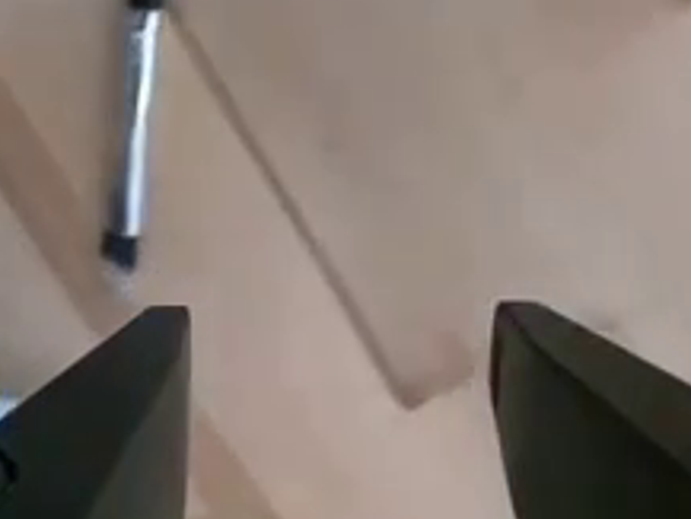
Input: Give the depth of the spot at 227,157 relative to the camera.
Output: Roughly 18.8 centimetres.
Input: Let me know the depth of the spot at 491,275.
Output: Maybe 19.9 centimetres.
Input: which one closer to camera, the spot at 552,504 or the spot at 221,36?
Output: That's the spot at 552,504.
Input: Give me the depth of the spot at 469,380.
Output: Approximately 20.5 centimetres.
